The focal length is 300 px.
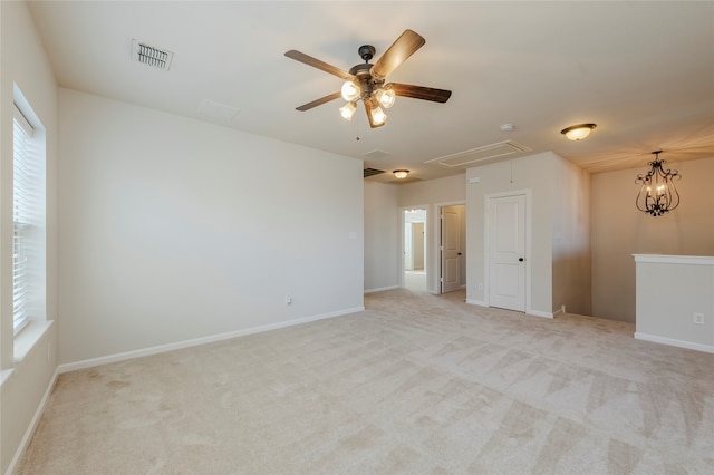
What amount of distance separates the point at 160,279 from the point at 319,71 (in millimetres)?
2791

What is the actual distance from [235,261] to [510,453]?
3429 millimetres

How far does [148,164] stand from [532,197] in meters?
5.52

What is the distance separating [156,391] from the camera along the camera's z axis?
2.49 metres

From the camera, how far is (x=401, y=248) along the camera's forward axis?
7.61 m

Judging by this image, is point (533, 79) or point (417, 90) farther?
point (533, 79)

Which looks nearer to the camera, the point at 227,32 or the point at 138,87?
the point at 227,32

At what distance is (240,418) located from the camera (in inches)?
83.6

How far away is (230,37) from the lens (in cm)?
213

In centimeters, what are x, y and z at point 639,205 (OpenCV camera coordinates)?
(537, -60, 564)

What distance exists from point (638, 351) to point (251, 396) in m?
4.12

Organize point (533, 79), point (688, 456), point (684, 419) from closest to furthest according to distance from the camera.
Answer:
point (688, 456), point (684, 419), point (533, 79)

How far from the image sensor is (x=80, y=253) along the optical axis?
2.93 meters

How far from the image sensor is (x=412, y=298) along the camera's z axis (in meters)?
6.33

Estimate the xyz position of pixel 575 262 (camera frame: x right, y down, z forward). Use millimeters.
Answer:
(4076, 469, 5551)

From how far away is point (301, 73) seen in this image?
253cm

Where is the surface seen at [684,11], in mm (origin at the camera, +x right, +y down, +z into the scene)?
(2051, -1415, 1860)

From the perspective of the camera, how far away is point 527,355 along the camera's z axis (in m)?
3.24

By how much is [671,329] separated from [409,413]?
367 cm

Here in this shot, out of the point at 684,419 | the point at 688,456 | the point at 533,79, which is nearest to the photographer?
the point at 688,456

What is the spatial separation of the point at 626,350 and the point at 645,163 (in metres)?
3.89

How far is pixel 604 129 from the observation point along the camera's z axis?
3.79 metres

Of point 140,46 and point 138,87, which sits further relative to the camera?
point 138,87
